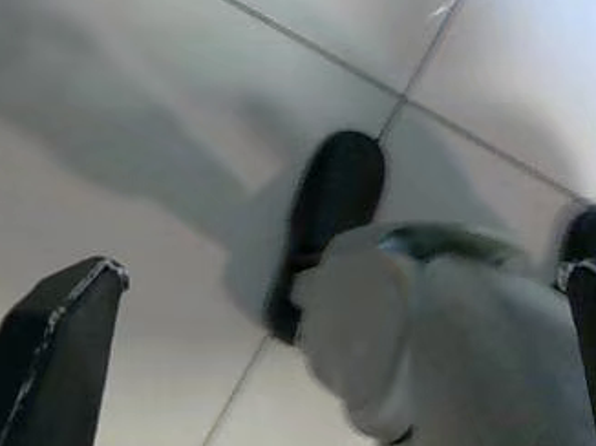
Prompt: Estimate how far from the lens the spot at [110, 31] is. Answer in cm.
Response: It's roughly 62.5 cm from the lens.

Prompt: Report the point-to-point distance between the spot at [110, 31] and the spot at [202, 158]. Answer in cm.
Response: Around 13.3 cm, point to point.

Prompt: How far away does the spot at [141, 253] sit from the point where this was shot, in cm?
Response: Maybe 65.7 cm.

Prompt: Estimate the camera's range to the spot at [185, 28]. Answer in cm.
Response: Around 62.6 cm.

